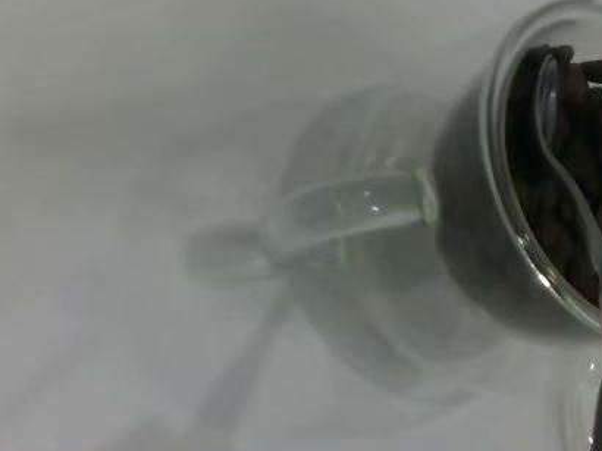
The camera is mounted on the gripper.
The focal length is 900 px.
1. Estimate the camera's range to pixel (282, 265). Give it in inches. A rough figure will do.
About 10 inches.
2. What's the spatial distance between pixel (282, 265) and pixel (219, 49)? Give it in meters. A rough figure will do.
Close to 0.07 meters.
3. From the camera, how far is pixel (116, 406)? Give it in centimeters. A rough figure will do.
Pixel (116, 406) sits about 22 centimeters away.
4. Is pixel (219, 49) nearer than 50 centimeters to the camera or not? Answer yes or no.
yes
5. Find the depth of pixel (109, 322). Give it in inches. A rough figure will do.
9 inches from the camera.
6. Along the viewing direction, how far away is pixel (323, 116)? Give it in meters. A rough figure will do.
Approximately 0.28 meters.
